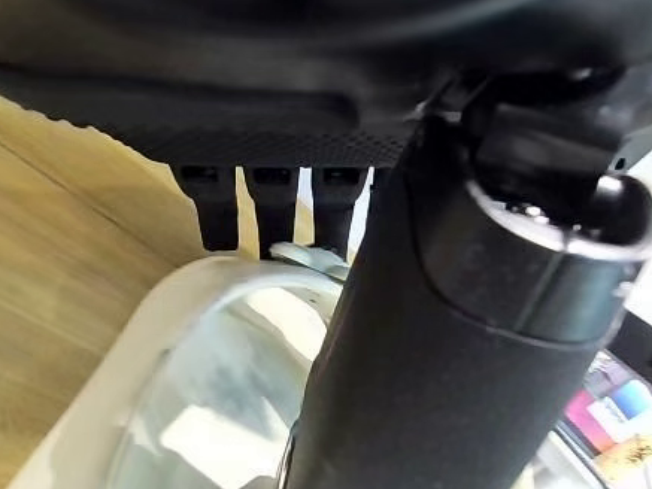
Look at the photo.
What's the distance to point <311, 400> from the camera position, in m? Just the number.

0.081

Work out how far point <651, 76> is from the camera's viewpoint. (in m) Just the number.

0.057

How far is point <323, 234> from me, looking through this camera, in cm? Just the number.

16.1

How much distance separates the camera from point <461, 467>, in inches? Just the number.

2.8

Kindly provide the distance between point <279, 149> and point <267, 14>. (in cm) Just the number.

4.1

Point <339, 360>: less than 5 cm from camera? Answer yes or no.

No

